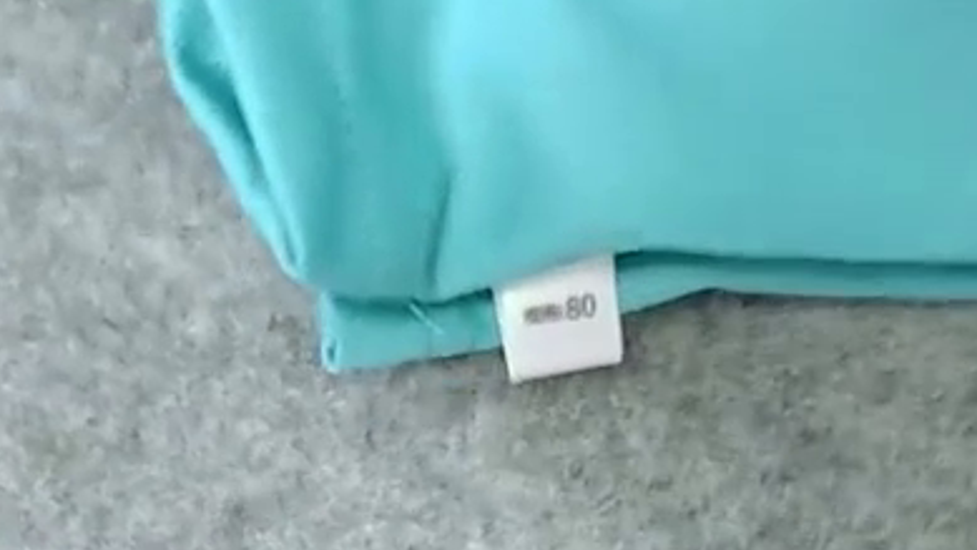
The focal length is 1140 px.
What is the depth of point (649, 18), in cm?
12.5
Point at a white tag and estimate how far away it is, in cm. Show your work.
Pixel: (561, 322)
Opposite edges: (500, 331), (619, 308)
Span in pixels = sqrt((619 - 500)^2 + (331 - 308)^2) = 121 px
Actual span: about 1.5 cm
Distance from the camera = focal length * actual span / span in pixels = 1140 * 1.5 / 121 = 14.1 cm
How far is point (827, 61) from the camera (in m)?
0.13
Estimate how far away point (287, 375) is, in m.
0.16
